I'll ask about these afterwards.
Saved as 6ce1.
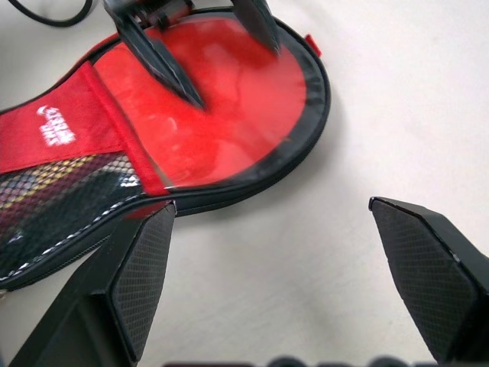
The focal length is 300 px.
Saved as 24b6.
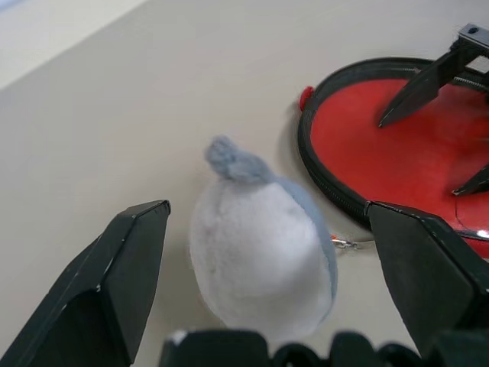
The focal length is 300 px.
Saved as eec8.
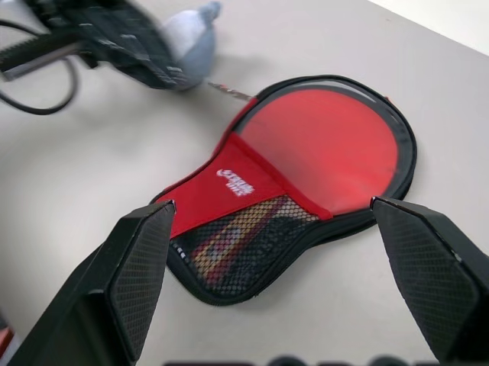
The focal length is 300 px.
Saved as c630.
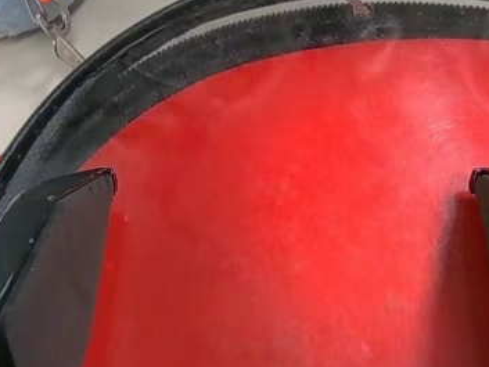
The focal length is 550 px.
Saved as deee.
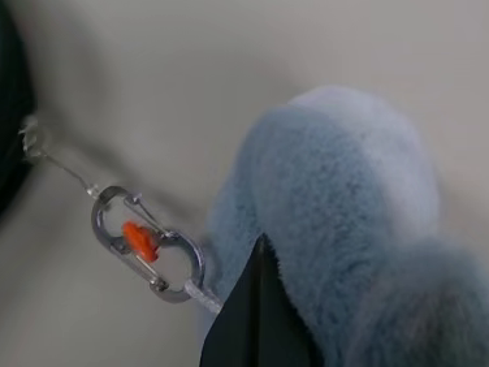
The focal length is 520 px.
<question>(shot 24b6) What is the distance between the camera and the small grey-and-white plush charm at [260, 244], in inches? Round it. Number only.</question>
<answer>4</answer>
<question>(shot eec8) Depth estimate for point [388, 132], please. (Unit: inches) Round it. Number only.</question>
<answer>11</answer>
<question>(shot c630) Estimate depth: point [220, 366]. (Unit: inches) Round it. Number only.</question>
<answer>4</answer>
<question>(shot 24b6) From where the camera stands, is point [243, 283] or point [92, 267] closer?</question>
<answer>point [92, 267]</answer>
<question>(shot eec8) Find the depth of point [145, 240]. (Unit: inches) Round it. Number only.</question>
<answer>3</answer>
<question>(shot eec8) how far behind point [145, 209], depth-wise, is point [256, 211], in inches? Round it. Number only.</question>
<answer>6</answer>
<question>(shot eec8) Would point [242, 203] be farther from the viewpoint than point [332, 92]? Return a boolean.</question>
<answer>False</answer>
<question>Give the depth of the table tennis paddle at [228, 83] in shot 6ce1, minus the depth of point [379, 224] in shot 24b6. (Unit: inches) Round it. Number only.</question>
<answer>4</answer>
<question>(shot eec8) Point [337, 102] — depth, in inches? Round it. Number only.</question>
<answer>12</answer>
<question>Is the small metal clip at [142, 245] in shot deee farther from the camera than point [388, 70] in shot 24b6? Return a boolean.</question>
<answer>False</answer>
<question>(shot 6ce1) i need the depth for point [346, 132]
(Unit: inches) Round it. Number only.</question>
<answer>8</answer>
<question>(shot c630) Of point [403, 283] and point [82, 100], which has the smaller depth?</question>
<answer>point [403, 283]</answer>
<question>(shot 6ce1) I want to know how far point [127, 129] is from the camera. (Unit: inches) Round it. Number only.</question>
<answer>7</answer>
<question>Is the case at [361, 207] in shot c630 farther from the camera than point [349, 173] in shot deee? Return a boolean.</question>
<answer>True</answer>
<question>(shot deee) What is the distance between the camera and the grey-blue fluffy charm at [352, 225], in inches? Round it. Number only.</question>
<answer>3</answer>
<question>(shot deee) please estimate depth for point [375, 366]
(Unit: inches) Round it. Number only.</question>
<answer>2</answer>
